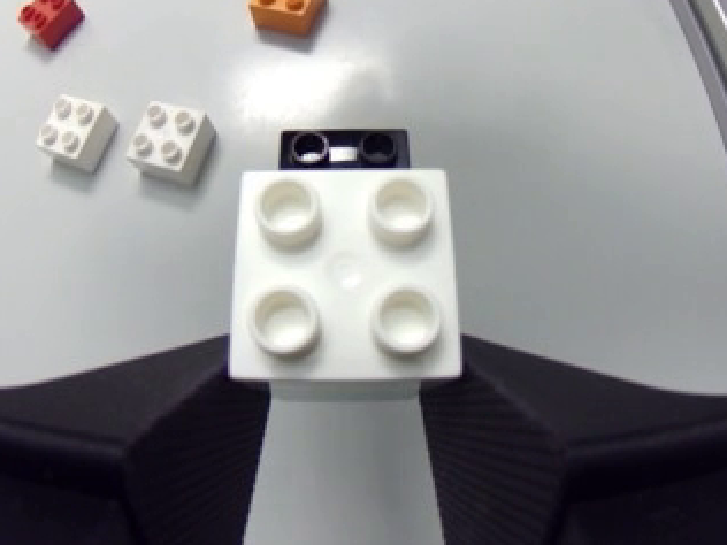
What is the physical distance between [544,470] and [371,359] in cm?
2.8

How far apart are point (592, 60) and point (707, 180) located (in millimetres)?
91

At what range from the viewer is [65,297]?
0.226m

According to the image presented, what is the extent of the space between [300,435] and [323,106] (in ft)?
0.501

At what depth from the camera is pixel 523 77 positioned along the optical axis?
24.6 centimetres

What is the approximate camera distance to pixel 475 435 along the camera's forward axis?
7.0 centimetres

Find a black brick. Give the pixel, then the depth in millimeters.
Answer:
[348,150], 120 millimeters

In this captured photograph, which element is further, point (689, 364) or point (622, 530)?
point (689, 364)

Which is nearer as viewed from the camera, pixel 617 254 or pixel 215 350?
pixel 215 350

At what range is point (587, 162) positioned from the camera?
23.5 cm

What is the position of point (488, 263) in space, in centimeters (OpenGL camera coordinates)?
(5.5, 0.3, -22.6)

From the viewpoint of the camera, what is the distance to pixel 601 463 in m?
0.040

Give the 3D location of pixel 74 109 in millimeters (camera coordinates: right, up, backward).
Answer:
(-147, 79, -227)

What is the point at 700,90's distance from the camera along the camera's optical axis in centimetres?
24.3

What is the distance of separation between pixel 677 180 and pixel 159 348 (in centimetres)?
26.5

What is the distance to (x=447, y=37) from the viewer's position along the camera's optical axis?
0.252 m

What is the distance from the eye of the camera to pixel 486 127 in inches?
9.45
